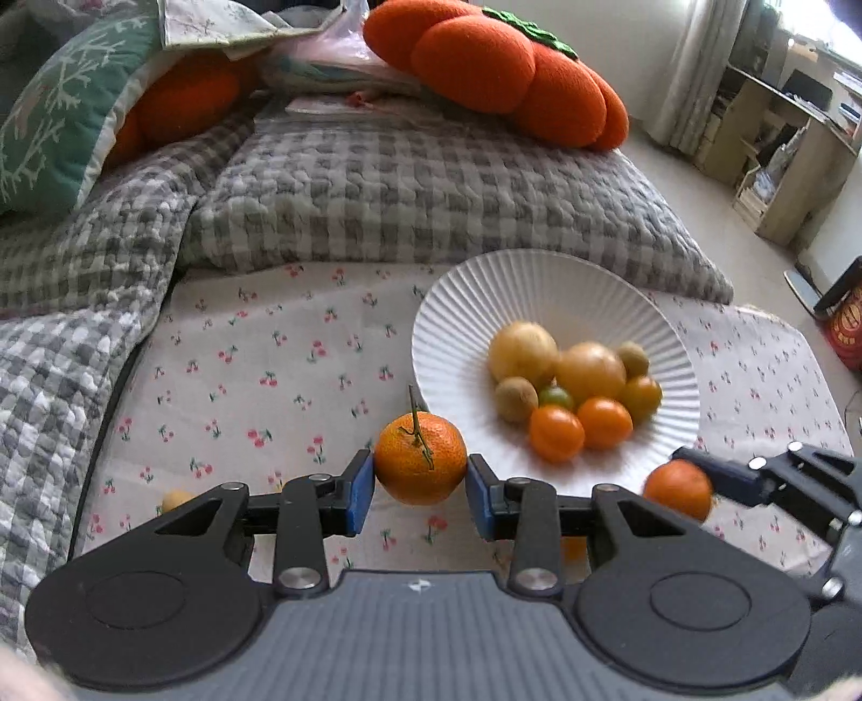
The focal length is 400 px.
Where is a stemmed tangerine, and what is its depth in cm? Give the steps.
Location: (420, 459)
Endpoints: (385, 426), (454, 489)
Size in the image = sqrt((454 - 385)^2 + (489 - 426)^2) = 93 px
Physical size: about 3.4 cm
Depth = focal length * physical size / size in the image = 400 * 3.4 / 93 = 14.6 cm
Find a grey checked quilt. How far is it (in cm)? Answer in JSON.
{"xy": [431, 188], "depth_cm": 33.1}
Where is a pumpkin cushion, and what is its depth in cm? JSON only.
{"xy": [501, 70], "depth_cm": 31.5}
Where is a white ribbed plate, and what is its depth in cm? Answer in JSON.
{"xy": [538, 290], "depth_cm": 31.1}
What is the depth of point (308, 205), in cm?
31.6
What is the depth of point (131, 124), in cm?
31.6
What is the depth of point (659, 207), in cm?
37.0
